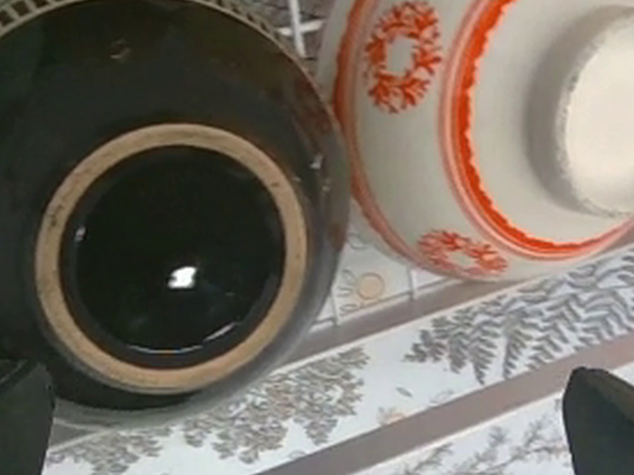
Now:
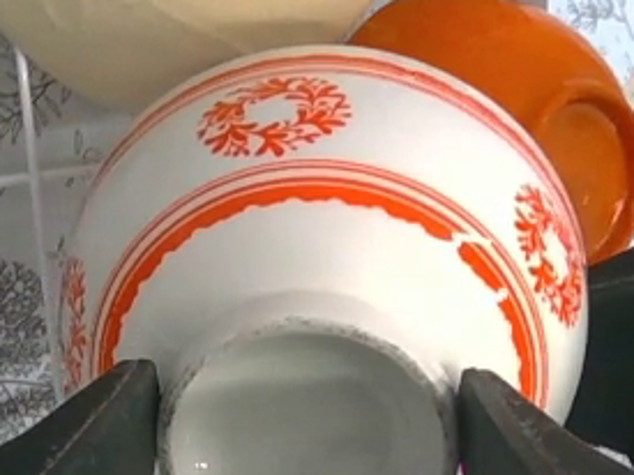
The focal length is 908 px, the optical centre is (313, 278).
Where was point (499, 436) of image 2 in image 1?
on the gripper
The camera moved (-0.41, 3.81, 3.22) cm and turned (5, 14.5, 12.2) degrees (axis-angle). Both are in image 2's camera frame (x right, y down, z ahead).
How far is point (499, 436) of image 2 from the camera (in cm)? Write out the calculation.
Match in image 1: it moves with the camera, so can't triangulate
Estimated depth ≈ 11.6 cm
